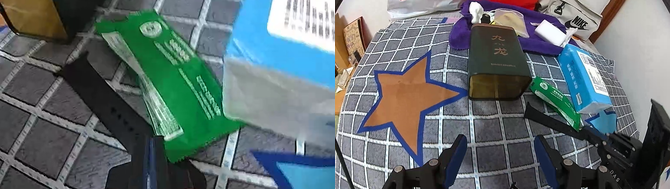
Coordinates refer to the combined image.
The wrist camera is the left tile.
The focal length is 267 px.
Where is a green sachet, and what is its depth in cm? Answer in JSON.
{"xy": [173, 83], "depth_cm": 16.6}
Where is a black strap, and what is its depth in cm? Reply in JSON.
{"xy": [108, 100], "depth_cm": 17.3}
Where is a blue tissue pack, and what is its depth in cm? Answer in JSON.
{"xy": [307, 40], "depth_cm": 11.2}
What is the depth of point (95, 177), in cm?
14.1
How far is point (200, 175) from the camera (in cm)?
13.1
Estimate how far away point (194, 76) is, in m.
0.169
